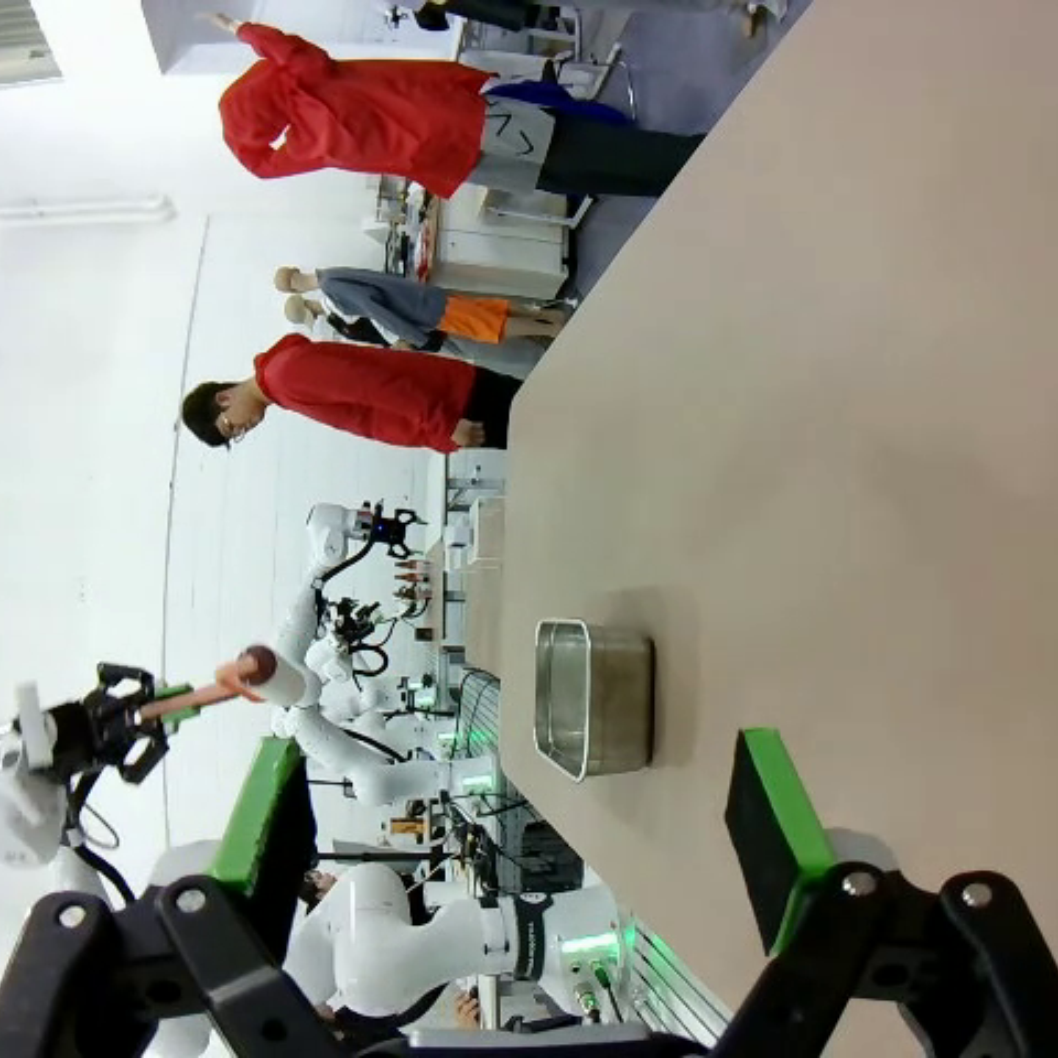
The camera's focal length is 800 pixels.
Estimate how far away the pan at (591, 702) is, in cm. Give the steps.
Real size ≈ 11.4 cm
Opposite edges: (594, 624), (594, 776)
Apparent size = 776 - 624 = 152 px
Depth = focal length * real size / apparent size = 800 * 11.4 / 152 = 60.0 cm
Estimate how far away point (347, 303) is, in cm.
377.7
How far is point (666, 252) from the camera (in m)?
0.62
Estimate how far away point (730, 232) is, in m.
0.50
